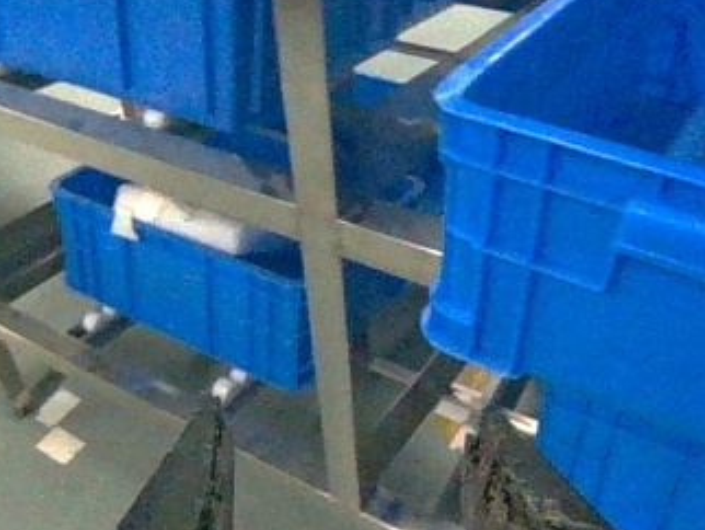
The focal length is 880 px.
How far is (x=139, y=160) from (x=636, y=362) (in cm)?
46.3

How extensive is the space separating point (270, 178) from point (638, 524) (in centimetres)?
52.3

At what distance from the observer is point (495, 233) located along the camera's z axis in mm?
471

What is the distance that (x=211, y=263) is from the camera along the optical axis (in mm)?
1035

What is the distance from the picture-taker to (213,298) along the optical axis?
1.066 m

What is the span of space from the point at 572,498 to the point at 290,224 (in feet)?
2.061

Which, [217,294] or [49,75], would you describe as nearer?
[49,75]

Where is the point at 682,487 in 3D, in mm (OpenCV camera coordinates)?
(306, 208, 859)

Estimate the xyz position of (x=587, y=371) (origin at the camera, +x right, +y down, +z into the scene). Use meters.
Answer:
(0.127, 0.058, 0.494)

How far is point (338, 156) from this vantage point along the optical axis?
64.3 centimetres

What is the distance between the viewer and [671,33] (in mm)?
778

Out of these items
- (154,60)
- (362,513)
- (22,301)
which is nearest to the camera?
(154,60)

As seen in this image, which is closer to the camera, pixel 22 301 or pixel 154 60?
pixel 154 60

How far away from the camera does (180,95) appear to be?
77.1 centimetres

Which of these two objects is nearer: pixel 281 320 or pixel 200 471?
pixel 200 471

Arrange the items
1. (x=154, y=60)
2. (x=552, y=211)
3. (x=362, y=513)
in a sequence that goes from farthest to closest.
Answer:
(x=362, y=513)
(x=154, y=60)
(x=552, y=211)

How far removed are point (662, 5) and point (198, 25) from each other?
395 millimetres

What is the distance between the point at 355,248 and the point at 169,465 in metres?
0.600

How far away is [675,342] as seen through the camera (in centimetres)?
45.1

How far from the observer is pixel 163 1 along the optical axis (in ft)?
2.381

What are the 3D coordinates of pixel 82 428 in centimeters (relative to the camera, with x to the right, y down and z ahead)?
(-43.2, 26.0, 136.9)

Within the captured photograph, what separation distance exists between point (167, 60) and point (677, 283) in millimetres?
496

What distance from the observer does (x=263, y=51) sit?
751 mm
